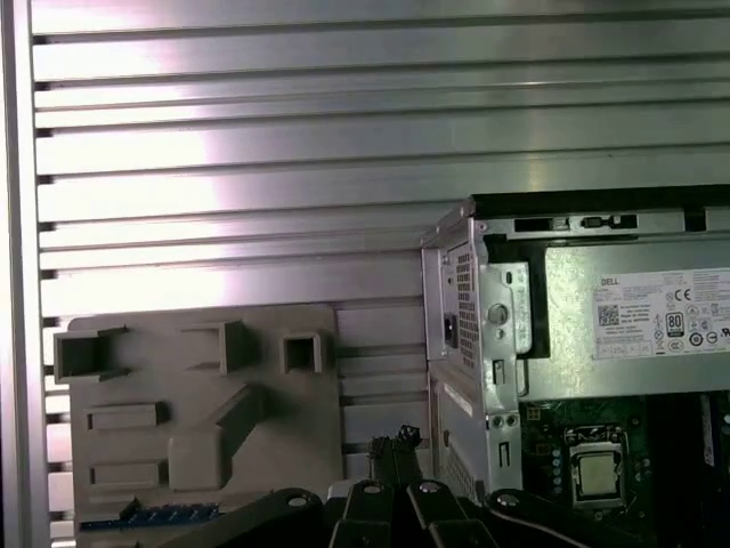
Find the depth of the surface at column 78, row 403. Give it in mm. 364 millimeters.
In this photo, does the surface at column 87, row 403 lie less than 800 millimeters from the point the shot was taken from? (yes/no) Yes.
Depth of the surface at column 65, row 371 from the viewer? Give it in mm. 331 millimeters.
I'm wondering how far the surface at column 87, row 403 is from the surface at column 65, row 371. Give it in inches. 1.8 inches.
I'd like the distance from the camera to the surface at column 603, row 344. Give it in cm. 22.3 centimeters.
